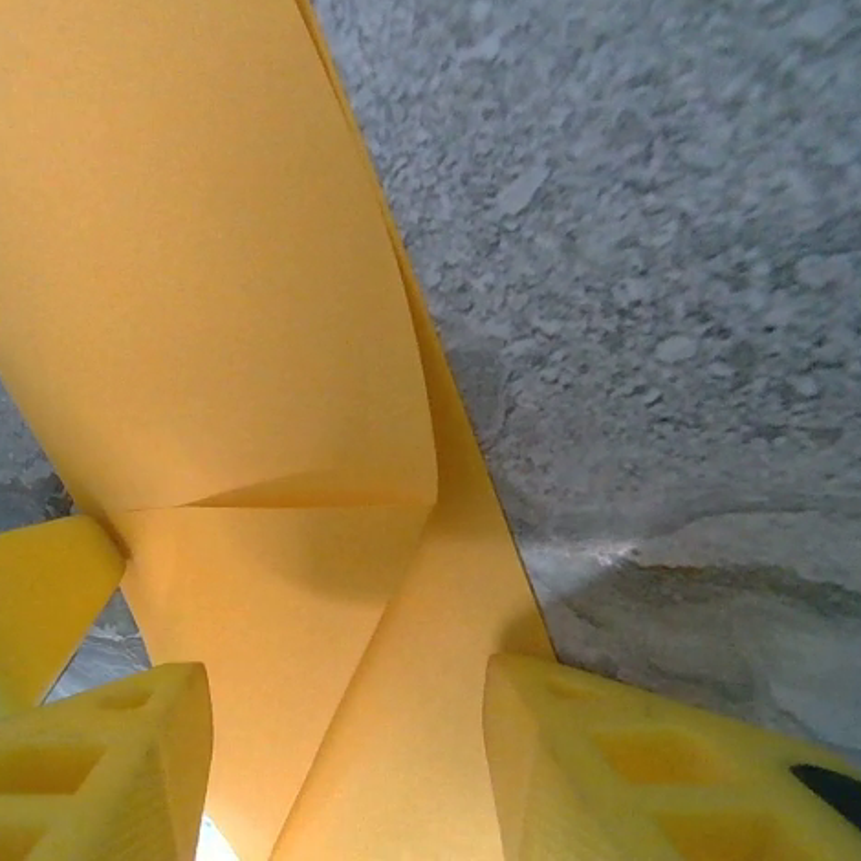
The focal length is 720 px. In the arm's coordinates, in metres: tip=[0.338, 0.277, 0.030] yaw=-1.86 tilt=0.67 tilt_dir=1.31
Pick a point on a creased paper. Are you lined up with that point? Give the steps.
Creased paper: pixel (158, 257)
Going straight down, the gripper lands at: (406, 634)
Gap right in the image ≈ -0.041 m
Gap up in the image ≈ 0.049 m
Image right, in the arm's axes = (cos(yaw), sin(yaw)) = (cos(-1.86), sin(-1.86)) = (-0.285, -0.958)
Image up, in the arm's axes = (-sin(yaw), cos(yaw)) = (0.958, -0.285)
Move = gap right × image right + gap up × image up = -0.041 × (-0.285, -0.958) + 0.049 × (0.958, -0.285) = (0.059, 0.025) m
Goal = tip + move = (0.338, 0.277) + (0.059, 0.025) = (0.397, 0.302) m
Distance to move = √(0.059² + 0.025²) = 0.064 m
Lined up (within 0.02 m)? 0.064 ≥ 0.02, so no
